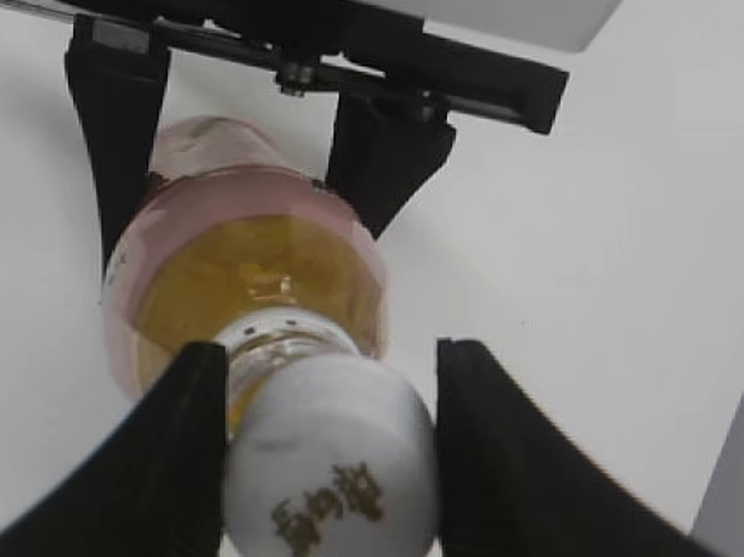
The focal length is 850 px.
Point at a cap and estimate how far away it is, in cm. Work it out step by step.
Location: (329, 495)
Edge pixels: (226, 478), (435, 478)
Span in the image = 435 - 226 = 209 px
Physical span ~ 2.7 cm
Depth = focal length * physical span / span in the image = 850 * 2.7 / 209 = 11.0 cm
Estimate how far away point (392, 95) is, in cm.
23.8
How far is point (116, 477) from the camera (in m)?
0.084
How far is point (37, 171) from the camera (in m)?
0.338
